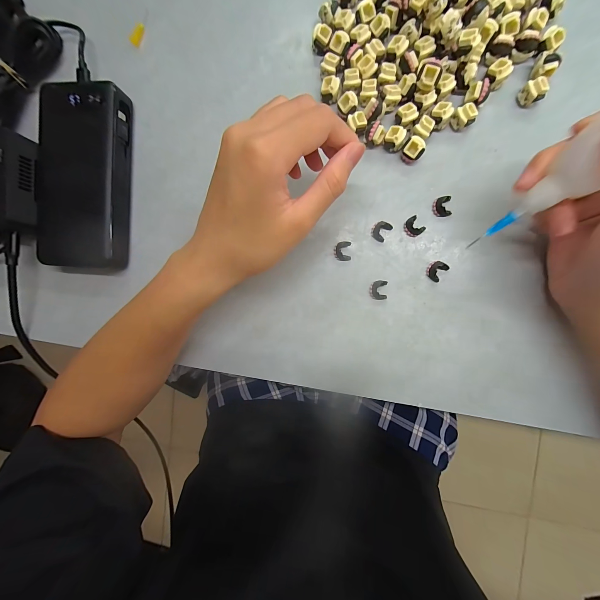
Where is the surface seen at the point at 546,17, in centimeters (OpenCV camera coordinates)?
(17.9, -20.5, 18.9)

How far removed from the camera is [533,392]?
0.210 metres

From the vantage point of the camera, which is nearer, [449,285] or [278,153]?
[278,153]

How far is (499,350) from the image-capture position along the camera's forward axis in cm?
21.1

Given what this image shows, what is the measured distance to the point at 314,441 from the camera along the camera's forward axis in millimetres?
384

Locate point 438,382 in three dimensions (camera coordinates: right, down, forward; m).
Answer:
(0.114, 0.067, 0.215)

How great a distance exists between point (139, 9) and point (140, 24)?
16 millimetres

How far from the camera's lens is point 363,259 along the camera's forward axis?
22.2 centimetres

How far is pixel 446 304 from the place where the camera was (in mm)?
214

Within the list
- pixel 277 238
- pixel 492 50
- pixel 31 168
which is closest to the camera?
pixel 277 238

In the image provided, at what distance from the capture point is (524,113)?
204mm

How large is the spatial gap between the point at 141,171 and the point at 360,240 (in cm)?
20.8

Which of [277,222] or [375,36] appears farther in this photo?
[375,36]

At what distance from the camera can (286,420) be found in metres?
0.410

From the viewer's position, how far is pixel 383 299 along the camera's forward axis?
0.220m

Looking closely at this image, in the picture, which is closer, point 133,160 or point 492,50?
point 492,50

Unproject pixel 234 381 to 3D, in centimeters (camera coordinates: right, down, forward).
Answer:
(-10.9, 13.7, 43.6)

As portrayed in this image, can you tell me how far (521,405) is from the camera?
0.212 m

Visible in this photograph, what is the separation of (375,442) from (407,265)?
0.287m

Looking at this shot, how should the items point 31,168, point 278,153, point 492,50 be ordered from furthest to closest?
point 31,168 > point 492,50 > point 278,153

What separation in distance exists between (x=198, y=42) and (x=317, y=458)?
0.482 meters

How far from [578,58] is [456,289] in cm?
19.8

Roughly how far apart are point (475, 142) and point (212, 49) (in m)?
0.237
